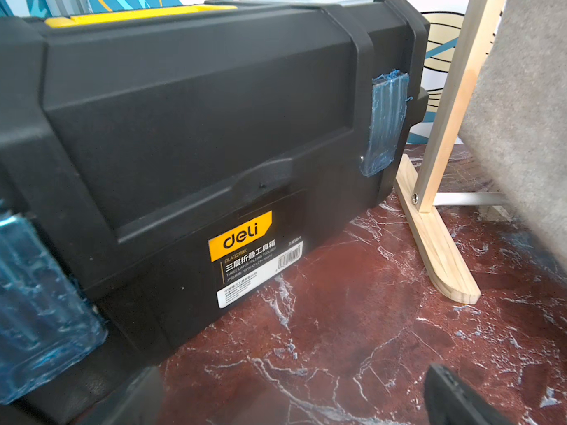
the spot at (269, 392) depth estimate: 18.1 centimetres
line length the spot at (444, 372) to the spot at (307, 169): 13.7 centimetres
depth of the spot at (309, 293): 23.8 centimetres
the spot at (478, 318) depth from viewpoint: 21.3 centimetres
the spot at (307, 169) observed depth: 19.4 centimetres
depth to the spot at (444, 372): 8.5 centimetres
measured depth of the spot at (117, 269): 13.2 centimetres
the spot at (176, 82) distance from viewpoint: 12.3 centimetres
